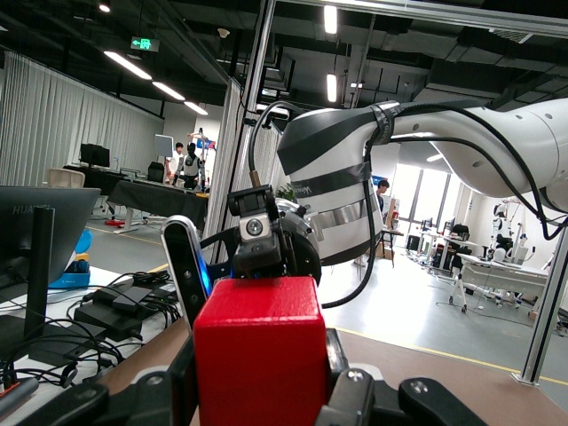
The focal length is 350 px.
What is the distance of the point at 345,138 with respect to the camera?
39.2 centimetres

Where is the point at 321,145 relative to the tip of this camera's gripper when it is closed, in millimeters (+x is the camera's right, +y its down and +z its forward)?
(50, -143, 226)

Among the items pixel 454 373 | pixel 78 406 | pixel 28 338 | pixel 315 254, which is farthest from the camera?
pixel 454 373

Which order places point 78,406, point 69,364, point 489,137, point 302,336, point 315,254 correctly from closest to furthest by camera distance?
1. point 78,406
2. point 302,336
3. point 315,254
4. point 489,137
5. point 69,364

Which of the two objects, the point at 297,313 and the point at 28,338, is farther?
the point at 28,338

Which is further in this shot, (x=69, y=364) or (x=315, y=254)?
(x=69, y=364)

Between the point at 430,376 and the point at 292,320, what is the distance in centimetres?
119.6

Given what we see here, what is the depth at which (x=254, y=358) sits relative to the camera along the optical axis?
0.12 m

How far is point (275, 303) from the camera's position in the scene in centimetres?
14.1

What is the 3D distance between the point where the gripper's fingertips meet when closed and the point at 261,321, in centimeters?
4.5

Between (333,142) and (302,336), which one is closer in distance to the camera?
(302,336)

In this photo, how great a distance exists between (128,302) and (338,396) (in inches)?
41.60

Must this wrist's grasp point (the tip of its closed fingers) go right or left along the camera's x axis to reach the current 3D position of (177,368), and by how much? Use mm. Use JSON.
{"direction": "left", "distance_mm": 30}

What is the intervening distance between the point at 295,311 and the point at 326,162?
0.28 m

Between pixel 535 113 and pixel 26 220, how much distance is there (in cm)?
102.4

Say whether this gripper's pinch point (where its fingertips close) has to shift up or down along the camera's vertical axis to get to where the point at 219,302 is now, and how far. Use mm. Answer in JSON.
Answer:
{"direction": "up", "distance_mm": 27}

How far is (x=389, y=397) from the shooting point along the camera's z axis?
0.363 ft

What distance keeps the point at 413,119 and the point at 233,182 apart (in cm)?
92.6

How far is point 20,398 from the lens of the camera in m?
0.64

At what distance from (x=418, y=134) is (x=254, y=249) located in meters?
0.34

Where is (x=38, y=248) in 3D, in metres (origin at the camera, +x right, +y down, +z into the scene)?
(-0.593, 0.074, 0.814)

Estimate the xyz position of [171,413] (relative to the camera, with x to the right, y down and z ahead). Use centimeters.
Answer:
(-3.2, 5.4, 9.4)

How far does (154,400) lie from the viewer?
10.3 cm

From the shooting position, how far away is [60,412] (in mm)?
98

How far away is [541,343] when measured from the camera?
4.145ft

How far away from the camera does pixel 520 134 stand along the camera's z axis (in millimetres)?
421

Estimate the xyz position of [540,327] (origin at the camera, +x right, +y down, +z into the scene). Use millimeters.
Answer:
(947, 412, 1275)
